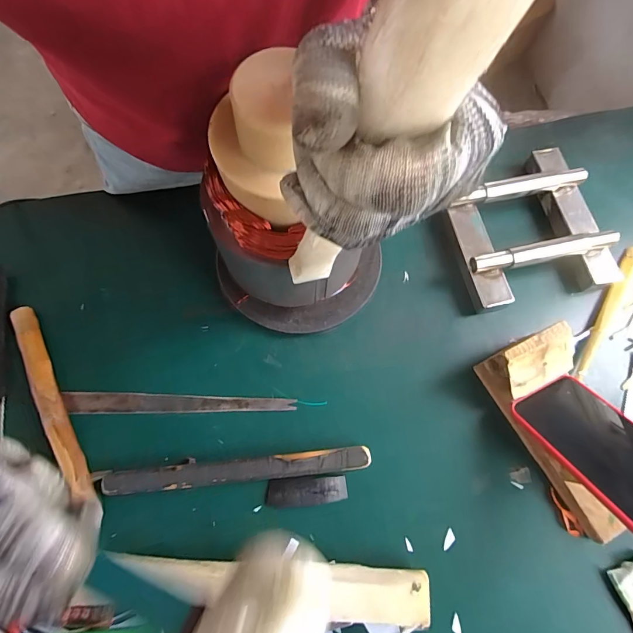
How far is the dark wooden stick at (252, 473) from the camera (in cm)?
39.5
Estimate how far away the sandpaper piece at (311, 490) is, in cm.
39.6
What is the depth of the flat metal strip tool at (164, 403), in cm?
42.1
